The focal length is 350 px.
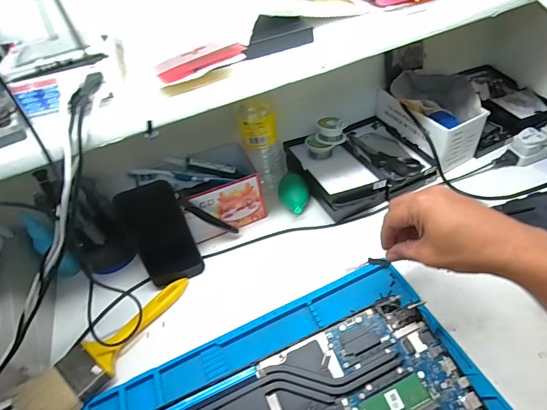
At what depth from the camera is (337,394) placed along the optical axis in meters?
0.346

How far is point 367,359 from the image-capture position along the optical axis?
1.189 ft

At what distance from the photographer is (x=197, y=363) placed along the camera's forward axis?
1.412ft

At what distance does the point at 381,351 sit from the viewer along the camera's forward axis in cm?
36.6

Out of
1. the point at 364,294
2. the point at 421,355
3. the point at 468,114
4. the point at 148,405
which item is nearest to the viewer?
the point at 421,355

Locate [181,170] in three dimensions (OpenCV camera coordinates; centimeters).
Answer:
(-13.9, -5.3, 55.1)

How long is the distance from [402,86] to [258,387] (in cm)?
53.5

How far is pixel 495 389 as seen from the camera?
356 millimetres

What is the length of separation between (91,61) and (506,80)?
76.7 centimetres

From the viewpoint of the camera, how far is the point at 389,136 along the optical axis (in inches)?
25.85

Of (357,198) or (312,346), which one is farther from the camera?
(357,198)

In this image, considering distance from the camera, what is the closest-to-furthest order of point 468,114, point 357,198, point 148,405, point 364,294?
1. point 148,405
2. point 364,294
3. point 357,198
4. point 468,114

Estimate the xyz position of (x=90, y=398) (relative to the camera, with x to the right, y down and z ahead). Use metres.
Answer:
(-0.205, 0.218, 0.413)

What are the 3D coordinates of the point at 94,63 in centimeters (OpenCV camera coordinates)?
(-16.3, -12.9, 33.4)

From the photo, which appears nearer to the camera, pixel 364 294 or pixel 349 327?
pixel 349 327

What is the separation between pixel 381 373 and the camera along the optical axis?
1.159 feet

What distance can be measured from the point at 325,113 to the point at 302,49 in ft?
0.917

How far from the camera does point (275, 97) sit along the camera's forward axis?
0.611 m

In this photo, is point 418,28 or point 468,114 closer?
point 418,28

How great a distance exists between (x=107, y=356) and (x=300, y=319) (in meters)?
0.234

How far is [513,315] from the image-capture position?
0.409m

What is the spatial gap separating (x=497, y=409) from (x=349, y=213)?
294 mm

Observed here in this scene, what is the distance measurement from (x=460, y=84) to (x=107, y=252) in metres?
0.632
